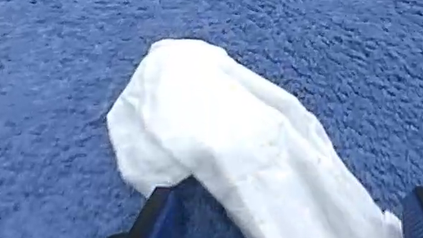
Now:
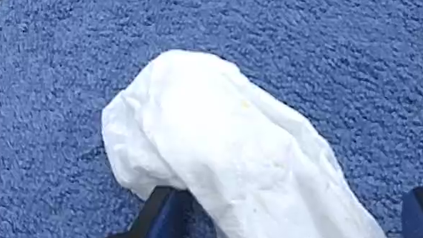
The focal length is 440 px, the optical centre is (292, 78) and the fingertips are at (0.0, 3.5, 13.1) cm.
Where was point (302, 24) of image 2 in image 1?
[299, 2]
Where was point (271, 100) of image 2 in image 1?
[265, 83]
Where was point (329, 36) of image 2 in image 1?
[323, 15]
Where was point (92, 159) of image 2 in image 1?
[100, 125]
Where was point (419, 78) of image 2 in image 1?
[408, 57]
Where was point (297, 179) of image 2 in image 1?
[291, 155]
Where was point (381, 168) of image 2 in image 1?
[370, 140]
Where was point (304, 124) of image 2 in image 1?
[295, 103]
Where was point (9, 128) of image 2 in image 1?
[19, 95]
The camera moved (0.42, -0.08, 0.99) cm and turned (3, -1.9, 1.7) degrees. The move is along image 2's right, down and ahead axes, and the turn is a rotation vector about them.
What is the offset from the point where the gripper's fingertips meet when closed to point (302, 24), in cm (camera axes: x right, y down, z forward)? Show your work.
Same point in image 1: (299, 2)
Lens distortion: too large to triangulate
Estimated depth ≈ 18.5 cm
Right of the camera = (x − centre x) × depth ÷ focal length = (302 − 292) × 18.5 ÷ 440 = 0.4 cm
Down from the camera = (y − centre y) × depth ÷ focal length = (24 − 78) × 18.5 ÷ 440 = -2.3 cm
From the fingertips = (right, down, depth) − fingertips = (0.4, -2.3, 18.5) − (0.0, 3.5, 13.1) = (0.4, -5.8, 5.4) cm
Between the fingers? no
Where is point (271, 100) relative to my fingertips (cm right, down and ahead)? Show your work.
Same point in image 1: (265, 83)
Lens distortion: small
Without the rotation = (265, 83) rotated by (-3, 1.9, -1.7) degrees = (280, 107)
Parallax in x = 280 − 271 = 9 px, too small to triangulate
Estimated depth ≈ 12.9 cm
Right of the camera = (x − centre x) × depth ÷ focal length = (271 − 292) × 12.9 ÷ 440 = -0.6 cm
Down from the camera = (y − centre y) × depth ÷ focal length = (100 − 78) × 12.9 ÷ 440 = 0.6 cm
From the fingertips = (right, down, depth) − fingertips = (-0.6, 0.6, 12.9) − (0.0, 3.5, 13.1) = (-0.6, -2.9, -0.2) cm
Between the fingers? no
